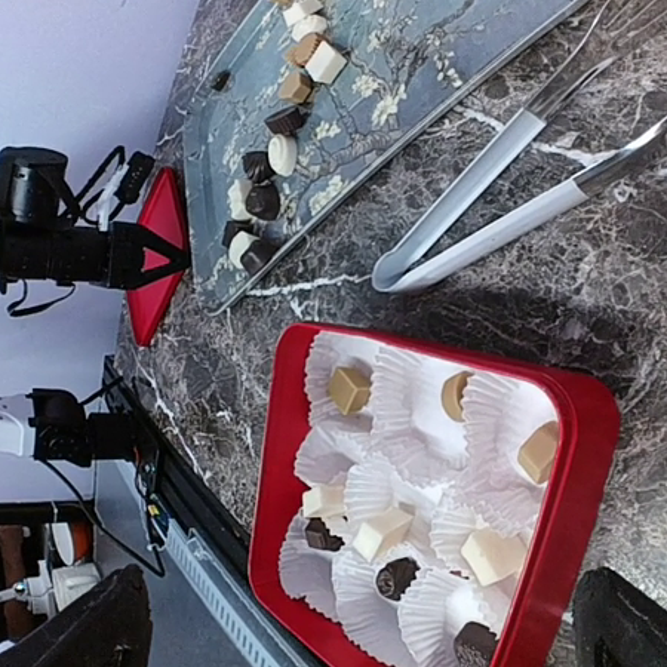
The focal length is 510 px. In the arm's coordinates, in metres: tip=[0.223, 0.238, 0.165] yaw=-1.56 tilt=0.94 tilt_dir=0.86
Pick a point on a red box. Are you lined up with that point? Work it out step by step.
Red box: pixel (589, 414)
Going straight down, the gripper lands at: (608, 493)
Offset right in the image ~ 0.002 m
Offset up in the image ~ 0.036 m
Image right, in the arm's axes = (cos(yaw), sin(yaw)) = (cos(-1.56), sin(-1.56)) = (0.011, -1.000)
Image up, in the arm's axes = (-sin(yaw), cos(yaw)) = (1.000, 0.011)
Move = offset right * image right + offset up * image up = 0.002 * (0.011, -1.000) + 0.036 * (1.000, 0.011) = (0.036, -0.002) m
Goal = tip + move = (0.223, 0.238) + (0.036, -0.002) = (0.259, 0.236) m
Distance to move = sqrt(0.036**2 + (-0.002)**2) = 0.036 m
Lined up (within 0.02 m)? 0.036 >= 0.02, so no
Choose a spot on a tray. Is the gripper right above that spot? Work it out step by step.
Tray: pixel (421, 54)
Going straight down, the gripper lands at: (608, 493)
Offset right in the image ~ -0.092 m
Offset up in the image ~ 0.265 m
Image right, in the arm's axes = (cos(yaw), sin(yaw)) = (cos(-1.56), sin(-1.56)) = (0.011, -1.000)
Image up, in the arm's axes = (-sin(yaw), cos(yaw)) = (1.000, 0.011)
Move = offset right * image right + offset up * image up = -0.092 * (0.011, -1.000) + 0.265 * (1.000, 0.011) = (0.264, 0.095) m
Goal = tip + move = (0.223, 0.238) + (0.264, 0.095) = (0.487, 0.333) m
Distance to move = sqrt(0.264**2 + 0.095**2) = 0.281 m
Lined up (within 0.02 m)? 0.281 >= 0.02, so no
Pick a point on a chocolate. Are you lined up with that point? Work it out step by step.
Chocolate: pixel (397, 575)
Going straight down, the gripper lands at: (608, 493)
Offset right in the image ~ -0.118 m
Offset up in the image ~ -0.057 m
Image right, in the arm's axes = (cos(yaw), sin(yaw)) = (cos(-1.56), sin(-1.56)) = (0.011, -1.000)
Image up, in the arm's axes = (-sin(yaw), cos(yaw)) = (1.000, 0.011)
Move = offset right * image right + offset up * image up = -0.118 * (0.011, -1.000) + (-0.057) * (1.000, 0.011) = (-0.058, 0.117) m
Goal = tip + move = (0.223, 0.238) + (-0.058, 0.117) = (0.165, 0.355) m
Distance to move = sqrt((-0.058)**2 + 0.117**2) = 0.131 m
Lined up (within 0.02 m)? 0.131 >= 0.02, so no
